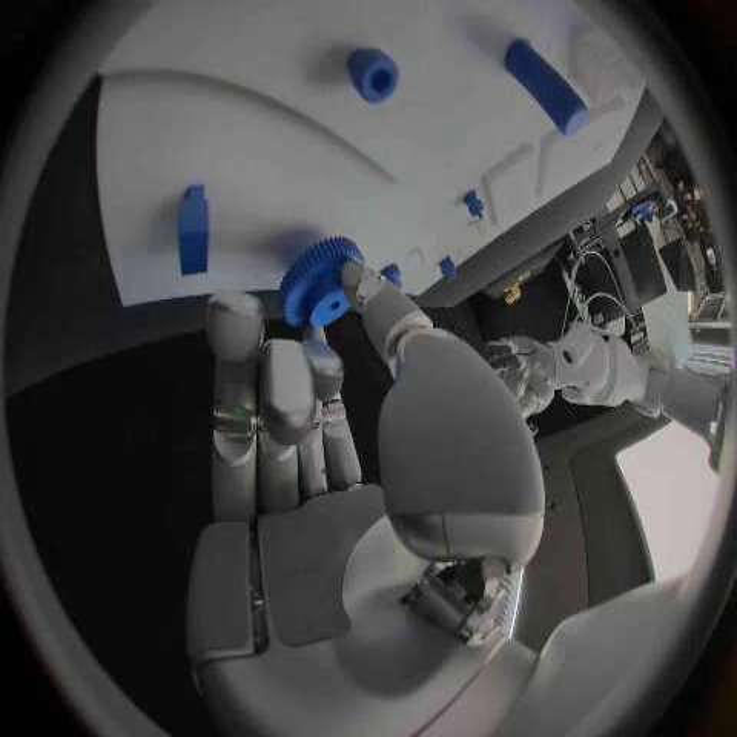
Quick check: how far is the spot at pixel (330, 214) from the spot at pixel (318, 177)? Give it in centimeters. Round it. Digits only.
3

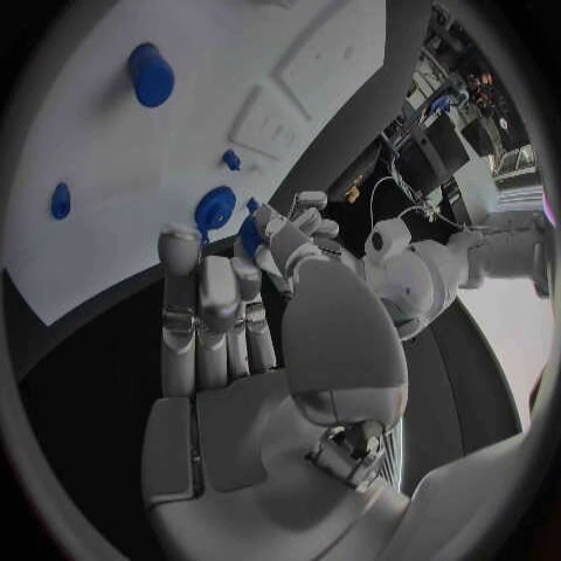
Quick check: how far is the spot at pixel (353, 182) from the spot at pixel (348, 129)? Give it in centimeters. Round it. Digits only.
134

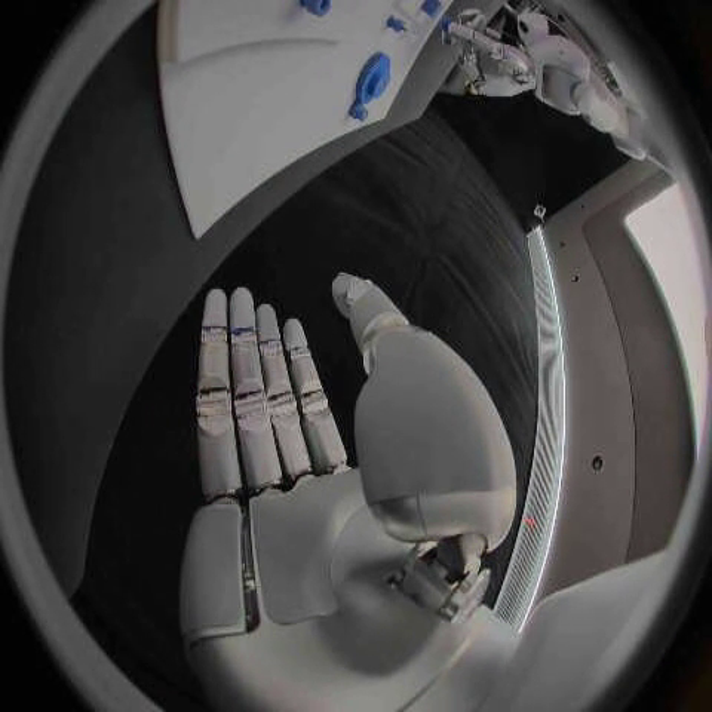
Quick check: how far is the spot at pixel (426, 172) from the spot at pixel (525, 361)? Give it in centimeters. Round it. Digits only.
127

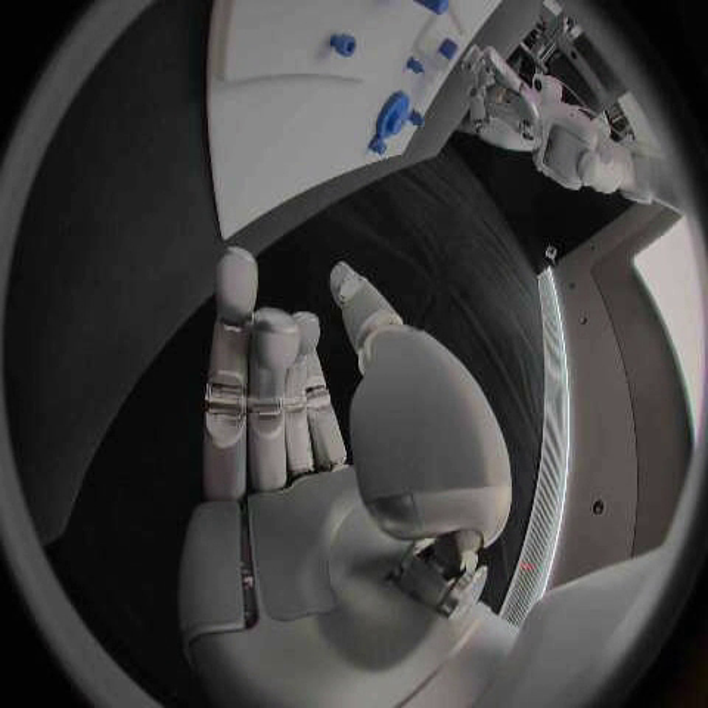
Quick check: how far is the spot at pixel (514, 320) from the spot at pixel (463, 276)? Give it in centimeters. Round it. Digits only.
61

